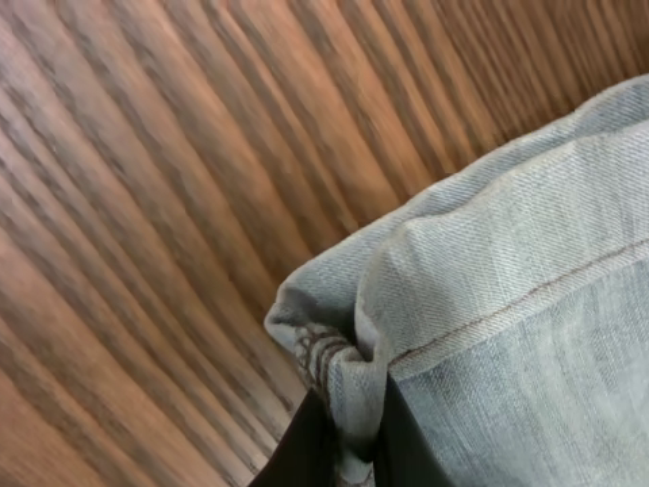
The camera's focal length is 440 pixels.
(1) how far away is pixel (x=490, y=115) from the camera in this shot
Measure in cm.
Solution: Looks like 8.7cm.
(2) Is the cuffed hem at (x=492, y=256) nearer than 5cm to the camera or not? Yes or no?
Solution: No.
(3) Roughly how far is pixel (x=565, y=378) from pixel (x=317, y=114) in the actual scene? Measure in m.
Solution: I'd say 0.090m.
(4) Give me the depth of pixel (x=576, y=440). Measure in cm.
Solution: 11.6cm.
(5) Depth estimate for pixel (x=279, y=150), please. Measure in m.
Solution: Roughly 0.085m from the viewpoint.
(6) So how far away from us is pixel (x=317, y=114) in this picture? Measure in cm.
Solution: Its depth is about 8.4cm.
